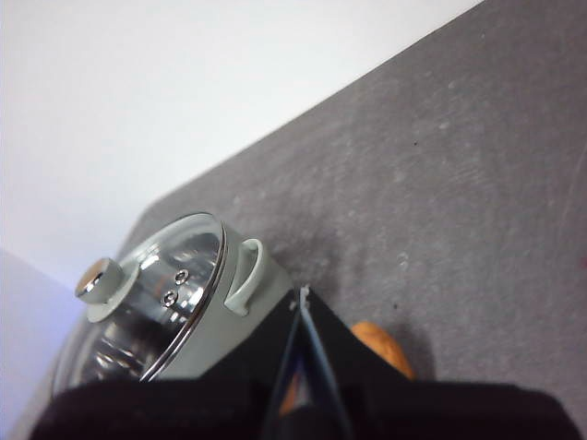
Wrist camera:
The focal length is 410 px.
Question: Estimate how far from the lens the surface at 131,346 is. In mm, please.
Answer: That's 487 millimetres.

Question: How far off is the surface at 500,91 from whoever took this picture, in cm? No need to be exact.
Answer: It's about 48 centimetres away.

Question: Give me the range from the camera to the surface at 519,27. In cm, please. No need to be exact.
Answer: Close to 54 centimetres.

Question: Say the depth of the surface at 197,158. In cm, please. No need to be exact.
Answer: The surface at 197,158 sits about 100 centimetres away.

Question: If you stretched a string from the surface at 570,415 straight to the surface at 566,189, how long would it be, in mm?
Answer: They're about 185 millimetres apart.

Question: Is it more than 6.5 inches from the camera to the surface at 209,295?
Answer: Yep.

